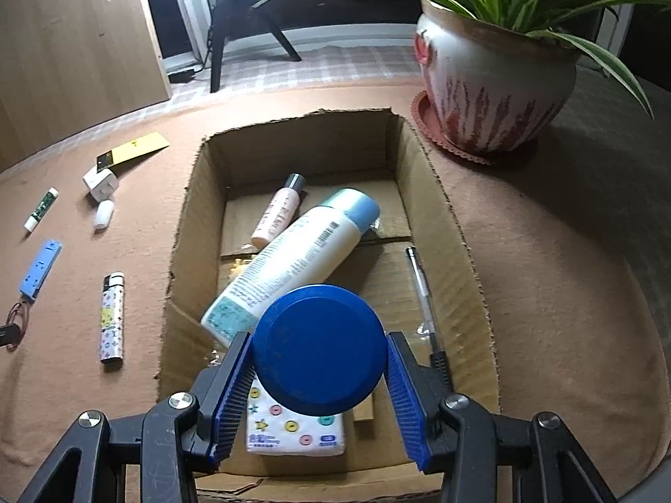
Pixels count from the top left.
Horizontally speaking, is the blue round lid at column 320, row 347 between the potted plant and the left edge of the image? yes
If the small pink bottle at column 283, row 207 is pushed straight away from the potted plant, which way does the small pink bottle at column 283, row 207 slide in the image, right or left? left
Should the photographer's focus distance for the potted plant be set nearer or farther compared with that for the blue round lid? farther
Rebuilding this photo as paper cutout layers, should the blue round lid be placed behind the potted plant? no
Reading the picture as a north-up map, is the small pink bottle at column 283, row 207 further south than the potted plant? yes
